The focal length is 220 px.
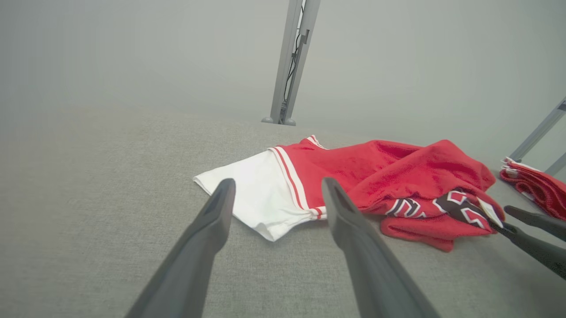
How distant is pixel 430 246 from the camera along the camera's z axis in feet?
0.763

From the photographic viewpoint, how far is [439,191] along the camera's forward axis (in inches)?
9.41

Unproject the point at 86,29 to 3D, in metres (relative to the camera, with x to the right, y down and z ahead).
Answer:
(-0.484, -0.309, 0.525)

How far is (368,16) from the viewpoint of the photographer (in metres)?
0.567

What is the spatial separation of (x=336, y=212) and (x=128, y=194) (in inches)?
8.83

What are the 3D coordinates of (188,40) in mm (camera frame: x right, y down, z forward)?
(-240, -290, 563)

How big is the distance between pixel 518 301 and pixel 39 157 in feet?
1.762

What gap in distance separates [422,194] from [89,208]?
1.080 ft

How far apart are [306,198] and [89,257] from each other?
0.194 meters

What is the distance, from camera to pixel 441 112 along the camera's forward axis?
2.449 ft

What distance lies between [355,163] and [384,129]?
0.573 metres

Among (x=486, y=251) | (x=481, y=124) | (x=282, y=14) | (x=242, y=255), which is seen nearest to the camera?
(x=242, y=255)

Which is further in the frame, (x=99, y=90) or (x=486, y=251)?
(x=99, y=90)

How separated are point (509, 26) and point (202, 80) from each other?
901mm

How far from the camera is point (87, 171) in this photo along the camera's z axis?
236 millimetres

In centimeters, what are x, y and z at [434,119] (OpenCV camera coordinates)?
(53.9, -11.7, 76.4)

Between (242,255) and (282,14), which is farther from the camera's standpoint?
(282,14)

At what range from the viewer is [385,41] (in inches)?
23.81

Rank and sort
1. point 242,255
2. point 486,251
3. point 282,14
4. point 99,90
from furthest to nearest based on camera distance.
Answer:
1. point 99,90
2. point 282,14
3. point 486,251
4. point 242,255

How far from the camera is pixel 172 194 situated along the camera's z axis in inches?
9.00

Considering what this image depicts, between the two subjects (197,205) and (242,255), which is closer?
(242,255)

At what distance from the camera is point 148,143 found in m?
0.294

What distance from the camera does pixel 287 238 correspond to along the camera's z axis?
0.687 ft
